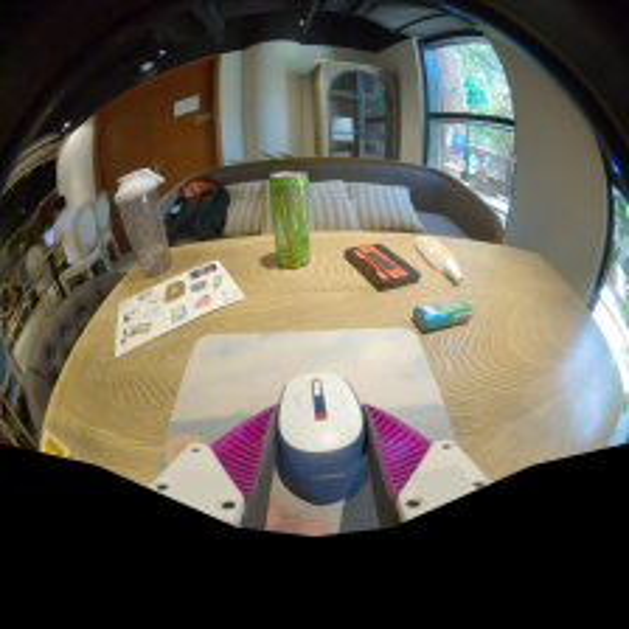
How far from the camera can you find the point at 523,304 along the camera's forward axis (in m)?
0.318

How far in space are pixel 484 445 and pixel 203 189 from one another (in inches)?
64.95

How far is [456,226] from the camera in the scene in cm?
114.4

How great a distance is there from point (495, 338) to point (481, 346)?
0.036m

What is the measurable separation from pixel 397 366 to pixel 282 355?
12.2 centimetres

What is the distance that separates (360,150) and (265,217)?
178.1 centimetres

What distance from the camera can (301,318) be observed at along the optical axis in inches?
12.01

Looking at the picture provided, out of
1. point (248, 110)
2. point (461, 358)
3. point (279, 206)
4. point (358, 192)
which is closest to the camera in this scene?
point (461, 358)

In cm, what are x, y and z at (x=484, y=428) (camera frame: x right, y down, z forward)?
(16.4, 11.1, 17.5)

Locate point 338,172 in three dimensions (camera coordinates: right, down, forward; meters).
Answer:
(0.138, -0.834, 1.277)

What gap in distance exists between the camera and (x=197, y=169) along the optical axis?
7.822ft

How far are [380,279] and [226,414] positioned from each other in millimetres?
270

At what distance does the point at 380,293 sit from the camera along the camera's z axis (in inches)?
13.52

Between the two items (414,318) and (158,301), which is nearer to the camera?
(414,318)

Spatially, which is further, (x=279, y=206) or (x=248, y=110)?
(x=248, y=110)

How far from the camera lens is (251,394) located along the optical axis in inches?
8.70

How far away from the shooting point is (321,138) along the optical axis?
2.043 metres

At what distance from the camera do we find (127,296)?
1.207 feet

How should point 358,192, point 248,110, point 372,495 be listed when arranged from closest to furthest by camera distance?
point 372,495
point 358,192
point 248,110

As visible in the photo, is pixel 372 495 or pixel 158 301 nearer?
pixel 372 495

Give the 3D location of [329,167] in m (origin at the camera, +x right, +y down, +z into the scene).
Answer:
(0.088, -0.868, 1.266)

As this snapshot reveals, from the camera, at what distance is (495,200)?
127.4cm

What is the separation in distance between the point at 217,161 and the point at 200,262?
2749mm
